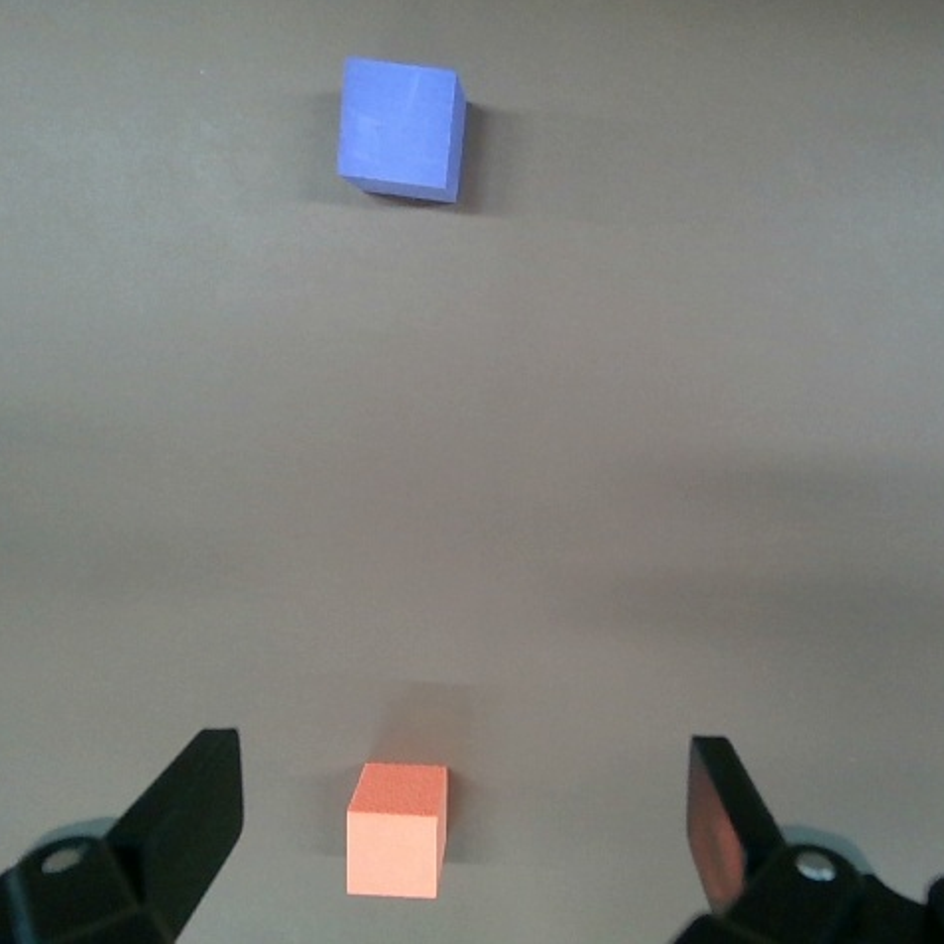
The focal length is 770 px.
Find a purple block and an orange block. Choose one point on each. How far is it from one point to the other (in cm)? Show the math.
Purple block: pixel (401, 127), depth ≈ 40.6 cm
Orange block: pixel (401, 831), depth ≈ 50.1 cm
Difference in the image plane ≈ 41.9 cm
Depth difference = 50.1 - 40.6 = 9.5 cm
Straight-line distance = √(difference in the image plane² + depth difference²) = √(41.9² + 9.5²) = 43.0 cm
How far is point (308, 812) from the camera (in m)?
0.562
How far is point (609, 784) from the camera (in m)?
0.555
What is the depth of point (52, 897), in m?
0.099
